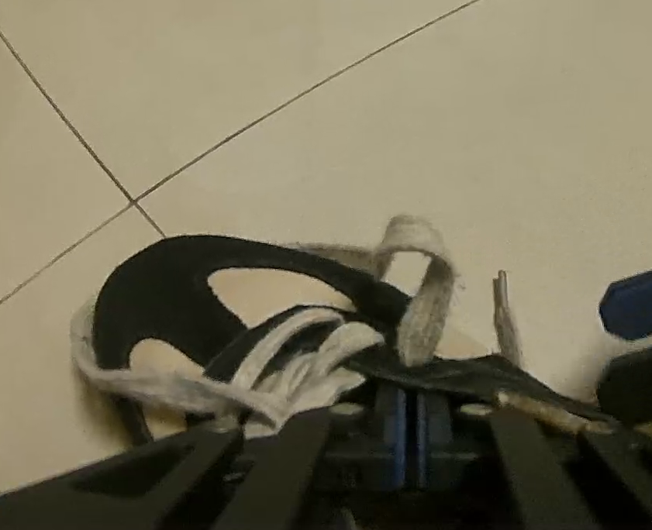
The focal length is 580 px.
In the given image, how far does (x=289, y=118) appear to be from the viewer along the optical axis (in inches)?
11.43

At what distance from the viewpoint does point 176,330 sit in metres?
0.174

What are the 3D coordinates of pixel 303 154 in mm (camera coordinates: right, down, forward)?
(-11, -53, 278)

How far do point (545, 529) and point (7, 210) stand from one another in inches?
10.81

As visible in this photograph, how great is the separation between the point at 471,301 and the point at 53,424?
0.178 meters

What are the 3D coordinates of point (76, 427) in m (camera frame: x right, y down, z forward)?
(-0.098, 0.062, 0.203)

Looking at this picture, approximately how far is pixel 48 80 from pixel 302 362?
0.849 ft

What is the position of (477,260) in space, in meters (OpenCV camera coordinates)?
(0.066, -0.002, 0.248)

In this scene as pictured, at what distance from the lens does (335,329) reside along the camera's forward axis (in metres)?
0.163

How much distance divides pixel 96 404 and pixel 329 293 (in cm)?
10.5

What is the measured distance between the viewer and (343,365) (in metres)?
0.149

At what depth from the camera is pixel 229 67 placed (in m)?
0.312

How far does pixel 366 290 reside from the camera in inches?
7.15

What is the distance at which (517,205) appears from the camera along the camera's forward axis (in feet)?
0.873

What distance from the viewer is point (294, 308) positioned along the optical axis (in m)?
0.167

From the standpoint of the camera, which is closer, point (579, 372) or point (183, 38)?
point (579, 372)

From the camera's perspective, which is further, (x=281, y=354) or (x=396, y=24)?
(x=396, y=24)

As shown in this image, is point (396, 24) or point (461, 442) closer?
point (461, 442)

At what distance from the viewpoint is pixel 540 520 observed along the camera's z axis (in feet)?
0.209

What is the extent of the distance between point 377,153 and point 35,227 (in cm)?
17.1

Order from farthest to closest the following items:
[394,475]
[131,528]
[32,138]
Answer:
[32,138] > [394,475] > [131,528]

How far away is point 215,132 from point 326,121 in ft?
0.188

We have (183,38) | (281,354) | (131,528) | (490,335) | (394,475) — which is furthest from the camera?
(183,38)
